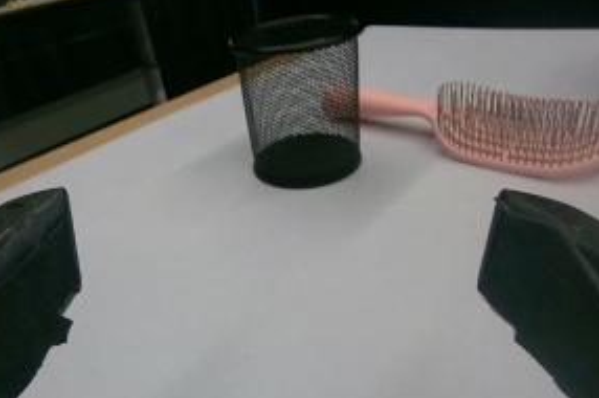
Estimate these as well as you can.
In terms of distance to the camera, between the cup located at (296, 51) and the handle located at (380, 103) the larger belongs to the handle.
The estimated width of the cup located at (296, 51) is 7.8 cm.
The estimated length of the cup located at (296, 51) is 12.9 cm.
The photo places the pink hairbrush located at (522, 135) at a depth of 30.8 cm.
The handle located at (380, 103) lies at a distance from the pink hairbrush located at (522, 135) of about 11.5 cm.
